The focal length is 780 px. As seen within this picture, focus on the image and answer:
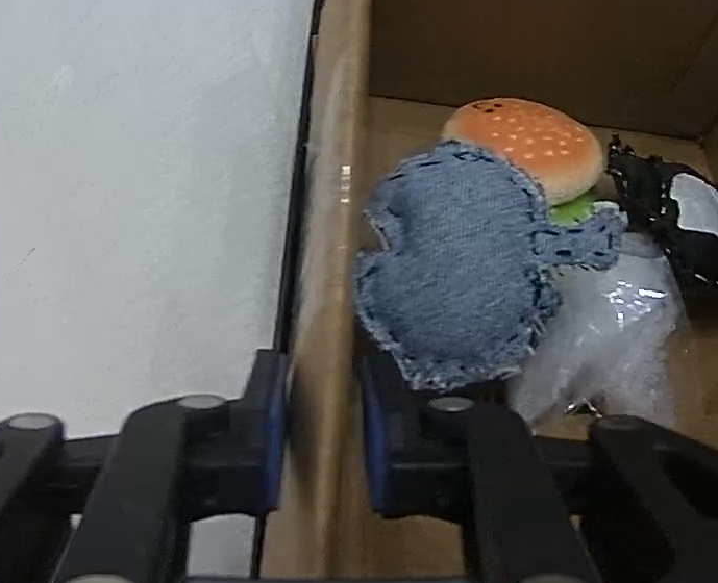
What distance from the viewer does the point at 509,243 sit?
180 millimetres

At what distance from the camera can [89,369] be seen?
21.9cm

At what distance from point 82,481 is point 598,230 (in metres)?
0.14

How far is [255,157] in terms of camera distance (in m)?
0.26

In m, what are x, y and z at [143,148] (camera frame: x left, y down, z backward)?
(0.073, -0.048, -0.252)

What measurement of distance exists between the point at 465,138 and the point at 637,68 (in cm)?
7.2

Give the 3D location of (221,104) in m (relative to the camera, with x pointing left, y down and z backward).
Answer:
(0.048, -0.065, -0.262)

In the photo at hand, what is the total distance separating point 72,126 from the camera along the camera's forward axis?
0.25 m

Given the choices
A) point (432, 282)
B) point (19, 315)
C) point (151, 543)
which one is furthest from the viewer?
point (19, 315)

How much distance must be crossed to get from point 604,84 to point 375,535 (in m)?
0.16

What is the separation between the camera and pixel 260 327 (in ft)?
0.76

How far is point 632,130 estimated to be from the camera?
0.26m

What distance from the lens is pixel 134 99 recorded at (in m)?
0.26

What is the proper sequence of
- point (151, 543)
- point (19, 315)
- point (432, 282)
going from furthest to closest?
point (19, 315) → point (432, 282) → point (151, 543)

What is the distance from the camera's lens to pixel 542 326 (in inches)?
7.37

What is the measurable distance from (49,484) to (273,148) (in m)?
0.19

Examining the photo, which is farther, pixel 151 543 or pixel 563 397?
pixel 563 397

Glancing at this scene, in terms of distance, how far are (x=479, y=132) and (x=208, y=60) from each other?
116mm

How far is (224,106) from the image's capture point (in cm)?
26.3

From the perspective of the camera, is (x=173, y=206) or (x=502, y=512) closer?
(x=502, y=512)

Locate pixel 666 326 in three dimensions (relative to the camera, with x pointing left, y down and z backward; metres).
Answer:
(-0.080, 0.011, -0.191)

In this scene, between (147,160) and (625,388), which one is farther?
(147,160)

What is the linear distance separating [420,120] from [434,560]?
5.43 inches
